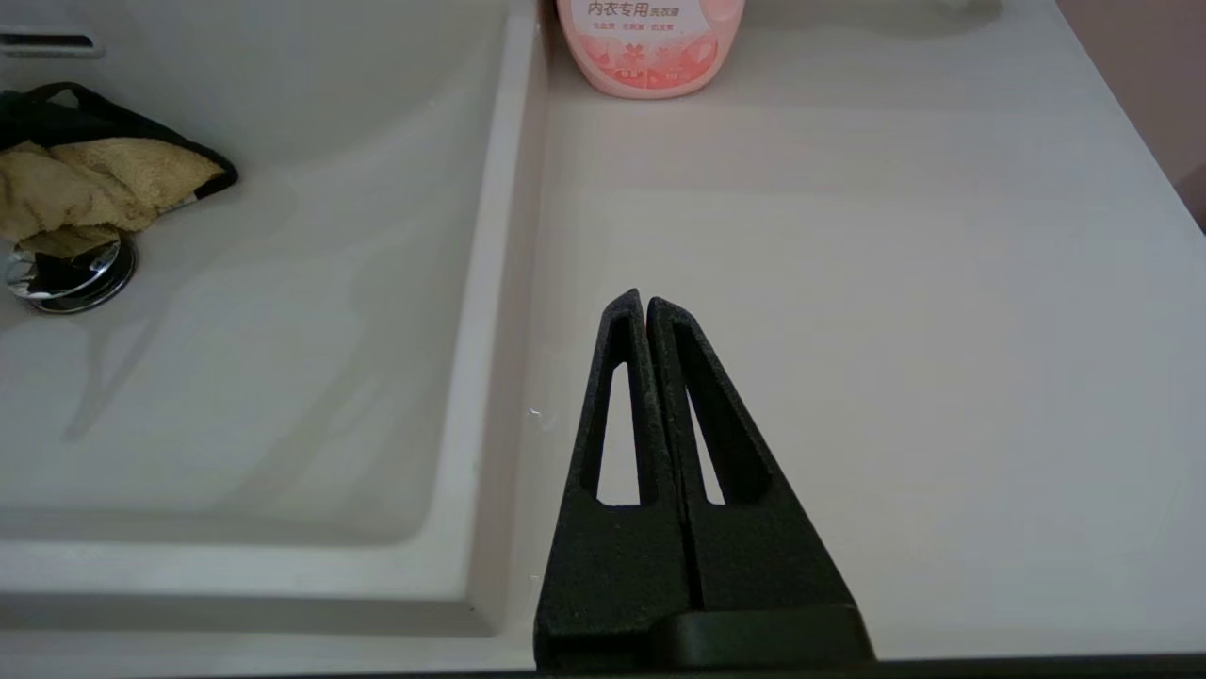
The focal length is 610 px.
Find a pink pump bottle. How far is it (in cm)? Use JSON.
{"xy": [651, 47], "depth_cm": 35.2}
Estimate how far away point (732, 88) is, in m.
0.389
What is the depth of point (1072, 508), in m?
0.256
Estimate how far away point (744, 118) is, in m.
0.375
